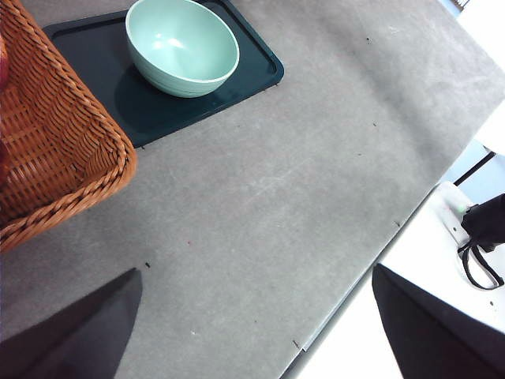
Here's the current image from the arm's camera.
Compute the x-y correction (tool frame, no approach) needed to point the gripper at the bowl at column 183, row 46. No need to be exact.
Left 4 in, up 3 in.

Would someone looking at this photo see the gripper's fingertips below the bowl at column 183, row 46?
Yes.

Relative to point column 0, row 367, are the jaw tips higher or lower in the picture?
Higher.

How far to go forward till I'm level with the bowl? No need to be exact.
14 in.

